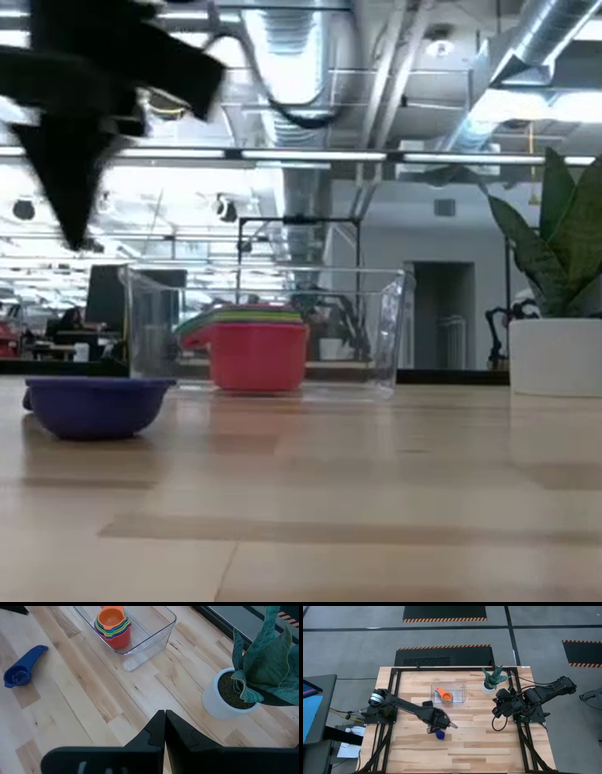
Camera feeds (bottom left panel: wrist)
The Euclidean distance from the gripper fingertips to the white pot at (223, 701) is 213 mm.
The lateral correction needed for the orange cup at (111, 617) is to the left.
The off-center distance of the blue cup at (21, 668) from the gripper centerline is 326 mm to the left.
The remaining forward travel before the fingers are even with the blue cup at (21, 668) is 259 mm.
